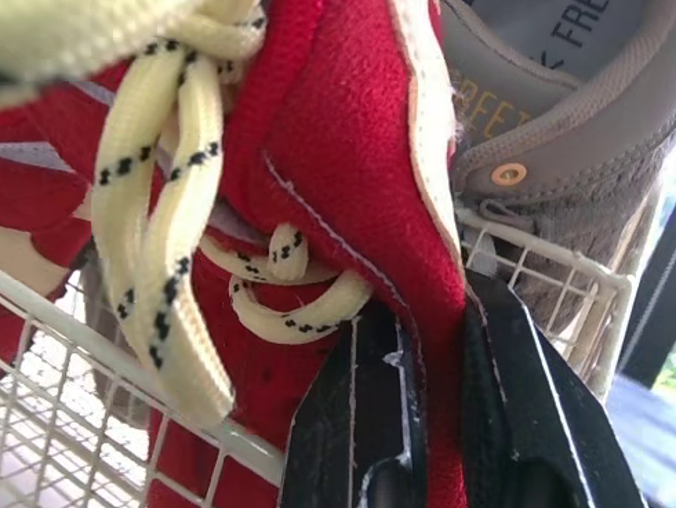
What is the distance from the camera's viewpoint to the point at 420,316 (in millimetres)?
75

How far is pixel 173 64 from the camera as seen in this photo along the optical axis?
67 mm

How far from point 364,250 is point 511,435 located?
2.9 centimetres

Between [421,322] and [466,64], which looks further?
[466,64]

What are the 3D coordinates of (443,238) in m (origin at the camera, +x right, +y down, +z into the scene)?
(0.015, -0.002, 0.074)

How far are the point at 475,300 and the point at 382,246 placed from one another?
1.7cm

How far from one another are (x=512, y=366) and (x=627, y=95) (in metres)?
0.071

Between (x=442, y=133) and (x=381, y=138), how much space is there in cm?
1.1

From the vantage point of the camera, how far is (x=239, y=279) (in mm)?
85

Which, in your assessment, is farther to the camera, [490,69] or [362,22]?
[490,69]

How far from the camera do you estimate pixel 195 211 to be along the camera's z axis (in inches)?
2.53

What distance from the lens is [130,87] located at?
0.066 m

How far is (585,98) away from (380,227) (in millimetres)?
63

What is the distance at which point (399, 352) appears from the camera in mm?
71

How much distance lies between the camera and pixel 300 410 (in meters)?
0.067

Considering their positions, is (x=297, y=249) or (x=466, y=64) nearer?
(x=297, y=249)

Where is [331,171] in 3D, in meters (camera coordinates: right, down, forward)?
(-0.001, -0.011, 0.070)

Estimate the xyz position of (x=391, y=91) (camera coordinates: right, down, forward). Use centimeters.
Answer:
(0.7, -2.1, 6.8)

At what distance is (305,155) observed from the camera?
70mm

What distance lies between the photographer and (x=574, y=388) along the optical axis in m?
0.065

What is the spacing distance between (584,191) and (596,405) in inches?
2.71
